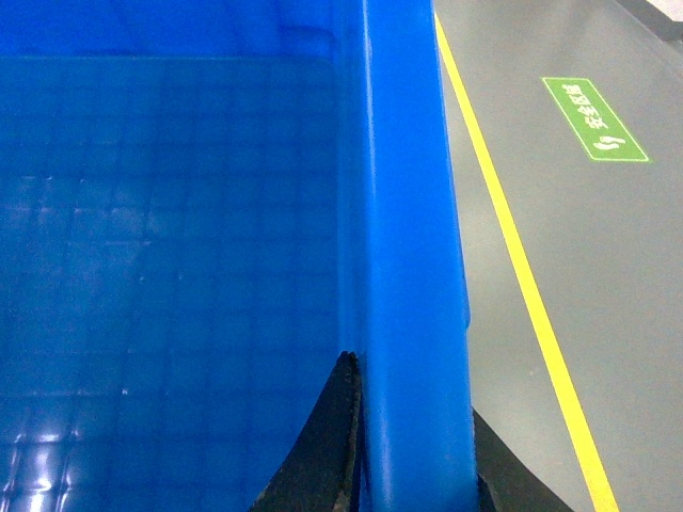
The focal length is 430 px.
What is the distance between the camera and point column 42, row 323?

approximately 222 millimeters

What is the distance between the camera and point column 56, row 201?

approximately 241 millimeters

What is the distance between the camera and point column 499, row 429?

approximately 1119 millimeters

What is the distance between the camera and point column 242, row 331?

approximately 228 millimeters

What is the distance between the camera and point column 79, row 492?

approximately 204 millimeters

